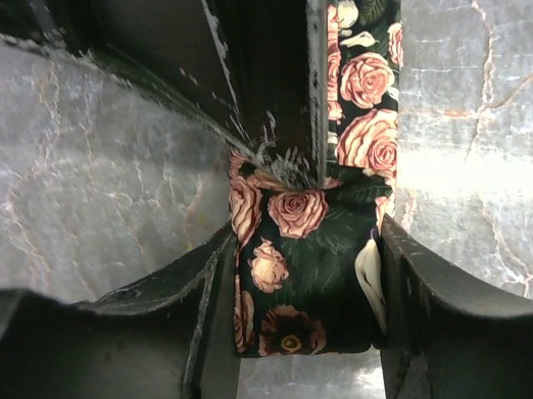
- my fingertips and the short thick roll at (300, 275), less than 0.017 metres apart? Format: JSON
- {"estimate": false}
